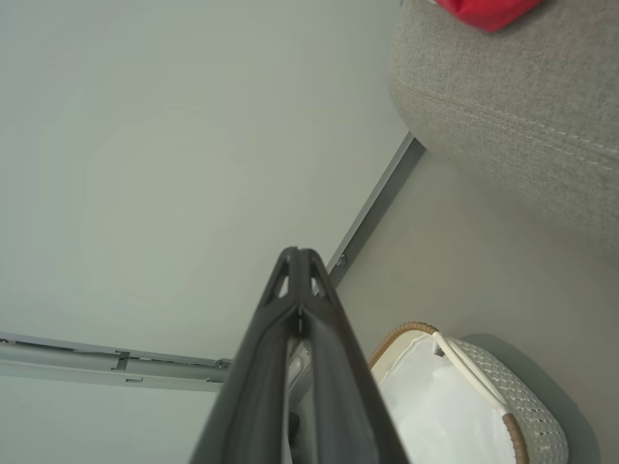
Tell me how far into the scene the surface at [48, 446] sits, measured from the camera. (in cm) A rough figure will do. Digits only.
52
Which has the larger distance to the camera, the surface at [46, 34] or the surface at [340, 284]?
surface at [340, 284]
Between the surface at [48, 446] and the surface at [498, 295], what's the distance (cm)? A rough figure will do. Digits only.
82
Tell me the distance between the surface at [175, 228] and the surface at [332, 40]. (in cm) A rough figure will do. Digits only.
46
